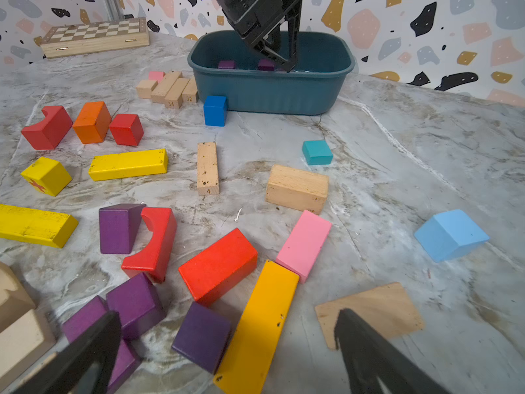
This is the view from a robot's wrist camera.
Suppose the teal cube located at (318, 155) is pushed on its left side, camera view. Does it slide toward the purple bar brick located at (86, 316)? No
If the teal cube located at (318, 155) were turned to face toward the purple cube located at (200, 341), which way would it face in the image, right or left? Left
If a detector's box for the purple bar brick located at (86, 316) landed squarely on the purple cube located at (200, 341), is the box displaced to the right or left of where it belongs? Right
